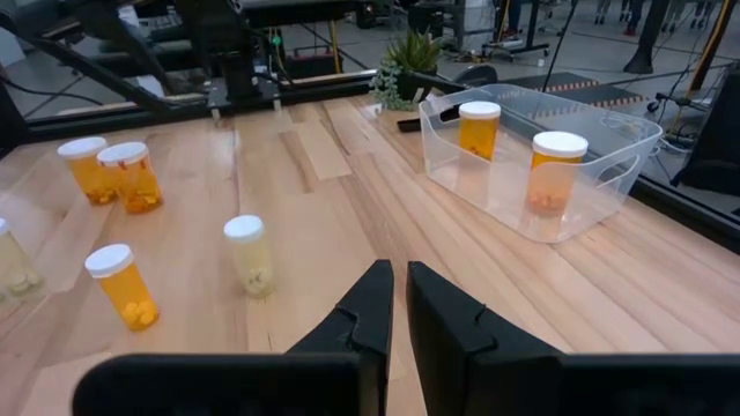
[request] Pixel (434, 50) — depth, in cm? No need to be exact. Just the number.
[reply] 62
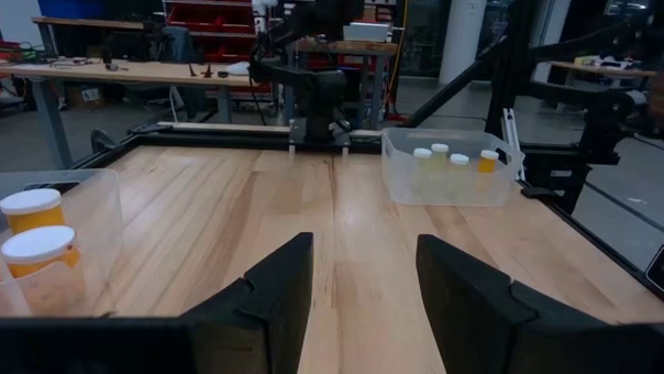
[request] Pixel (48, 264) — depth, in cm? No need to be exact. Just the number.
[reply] 27
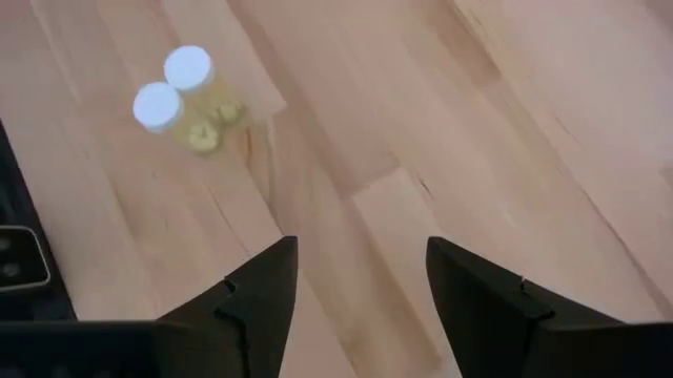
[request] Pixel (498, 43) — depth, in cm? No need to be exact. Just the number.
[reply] 24
